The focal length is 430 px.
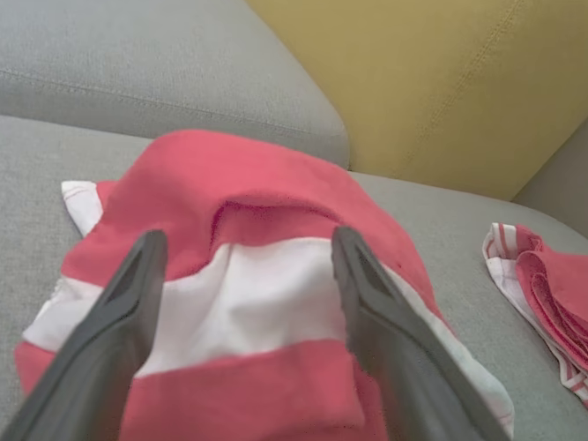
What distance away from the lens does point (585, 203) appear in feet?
2.44

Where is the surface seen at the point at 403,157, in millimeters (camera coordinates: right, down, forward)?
(164, -96, 671)

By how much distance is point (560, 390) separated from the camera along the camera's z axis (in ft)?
1.02

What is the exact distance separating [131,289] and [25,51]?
19.01 inches

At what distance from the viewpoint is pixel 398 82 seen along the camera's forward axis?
660 mm

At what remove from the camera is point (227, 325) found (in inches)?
4.09

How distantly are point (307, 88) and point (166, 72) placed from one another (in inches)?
9.92

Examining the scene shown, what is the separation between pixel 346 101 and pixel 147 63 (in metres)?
0.37

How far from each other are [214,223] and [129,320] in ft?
0.13

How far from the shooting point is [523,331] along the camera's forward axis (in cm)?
34.5

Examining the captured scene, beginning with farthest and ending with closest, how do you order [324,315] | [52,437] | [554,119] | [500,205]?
[554,119]
[500,205]
[324,315]
[52,437]

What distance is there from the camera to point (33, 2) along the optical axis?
50.7 centimetres

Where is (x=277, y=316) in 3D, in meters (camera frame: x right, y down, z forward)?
(-0.004, 0.023, 0.105)

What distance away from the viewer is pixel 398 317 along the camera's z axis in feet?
0.26

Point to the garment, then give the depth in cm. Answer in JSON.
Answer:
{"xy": [228, 169], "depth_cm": 11.6}

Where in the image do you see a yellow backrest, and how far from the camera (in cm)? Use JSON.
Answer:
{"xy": [431, 19], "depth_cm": 62.0}

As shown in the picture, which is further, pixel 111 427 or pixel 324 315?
pixel 324 315

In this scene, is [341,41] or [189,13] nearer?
[189,13]

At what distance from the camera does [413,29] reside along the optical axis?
646 millimetres
